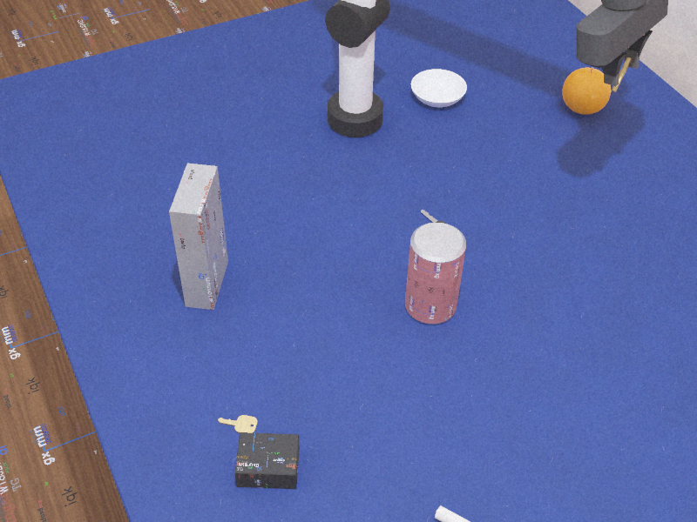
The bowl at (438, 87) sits 1.51 m from the camera.
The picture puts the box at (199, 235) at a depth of 1.09 m.
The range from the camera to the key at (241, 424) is 1.07 m.
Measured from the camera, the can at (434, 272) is 1.11 m away.
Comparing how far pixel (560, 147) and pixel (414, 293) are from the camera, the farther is pixel (560, 147).
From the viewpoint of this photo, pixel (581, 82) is 1.43 m away.
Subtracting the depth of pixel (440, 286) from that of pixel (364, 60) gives 0.22 m.
